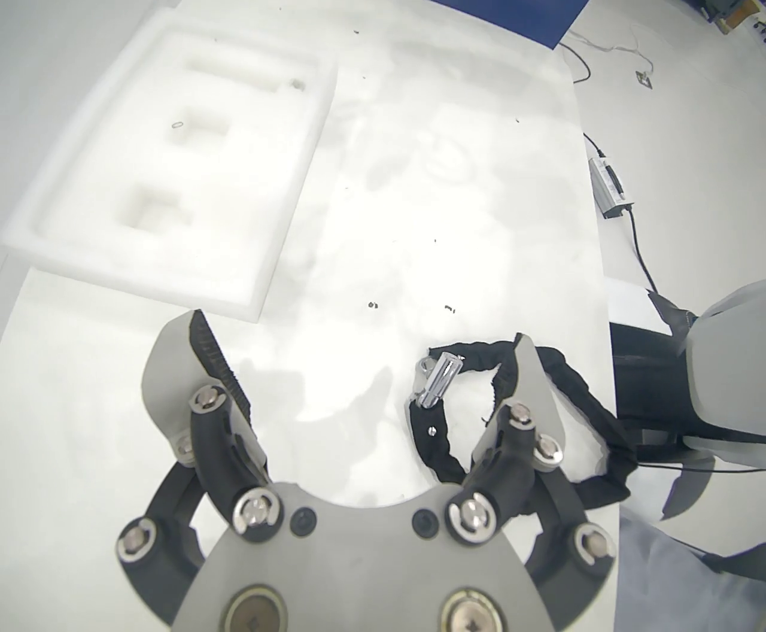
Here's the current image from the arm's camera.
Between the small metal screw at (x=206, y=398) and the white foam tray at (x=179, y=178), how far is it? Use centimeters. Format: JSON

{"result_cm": 24.2}

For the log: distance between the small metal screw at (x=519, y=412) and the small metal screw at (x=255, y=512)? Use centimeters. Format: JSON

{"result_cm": 7.5}

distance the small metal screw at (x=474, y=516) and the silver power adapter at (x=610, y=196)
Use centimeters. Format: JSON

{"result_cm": 163.8}

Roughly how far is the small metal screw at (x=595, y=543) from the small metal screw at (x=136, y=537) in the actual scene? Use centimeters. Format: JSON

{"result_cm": 10.9}

